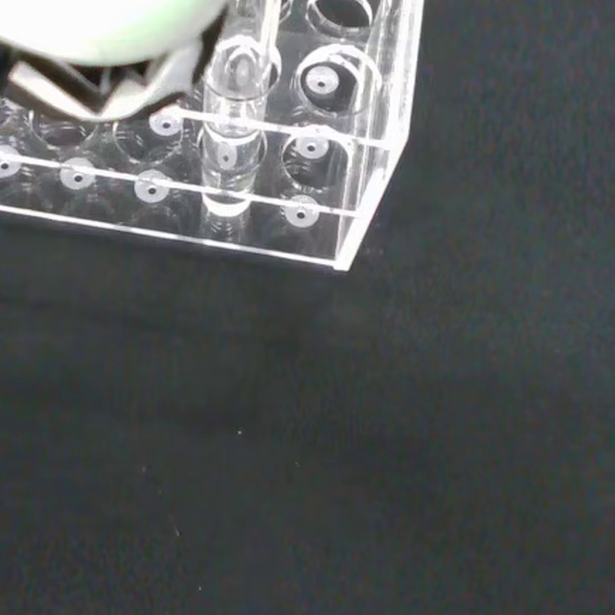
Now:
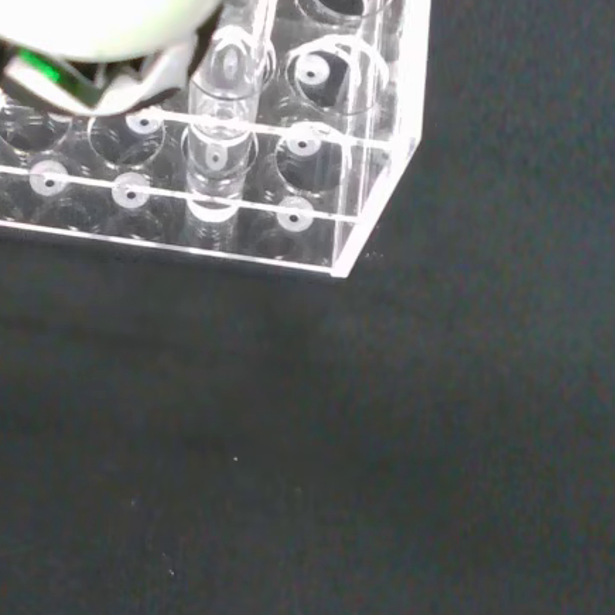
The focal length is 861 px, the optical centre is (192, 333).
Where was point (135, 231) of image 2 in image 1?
[155, 223]
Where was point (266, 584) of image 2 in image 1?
[264, 547]
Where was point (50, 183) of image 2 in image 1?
[78, 178]
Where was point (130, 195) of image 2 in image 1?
[151, 191]
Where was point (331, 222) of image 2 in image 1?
[335, 217]
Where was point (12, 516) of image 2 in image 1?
[33, 478]
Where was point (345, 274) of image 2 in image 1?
[347, 268]
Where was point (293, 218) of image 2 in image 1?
[300, 215]
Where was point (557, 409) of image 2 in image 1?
[542, 397]
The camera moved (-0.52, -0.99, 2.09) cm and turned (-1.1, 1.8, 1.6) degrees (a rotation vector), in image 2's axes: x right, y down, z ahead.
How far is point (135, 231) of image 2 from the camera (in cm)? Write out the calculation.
In image 1: (155, 223)
Lens distortion: small
With the camera's turn undone = (155, 223) rotated by (1.1, -1.8, -1.6) degrees = (124, 207)
Disparity in y = 207 − 231 = -24 px
Pixels from centre = 207 − 333 = -126 px
Depth = (focal length × move down − pixels from centre × move ahead) ÷ disparity = (861 × (-0.99) − (-126) × 2.09) ÷ (-24) = (-852.39 − (-263.34)) ÷ (-24) = -589.05 ÷ (-24) = 24.5 cm
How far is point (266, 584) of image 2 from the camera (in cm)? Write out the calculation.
In image 1: (264, 547)
Lens distortion: small
With the camera's turn undone = (264, 547) rotated by (1.1, -1.8, -1.6) degrees = (242, 527)
Disparity in y = 527 − 584 = -57 px
Pixels from centre = 527 − 333 = 194 px
Depth = (focal length × move down − pixels from centre × move ahead) ÷ disparity = (861 × (-0.99) − 194 × 2.09) ÷ (-57) = (-852.39 − 405.46) ÷ (-57) = -1257.85 ÷ (-57) = 22.1 cm
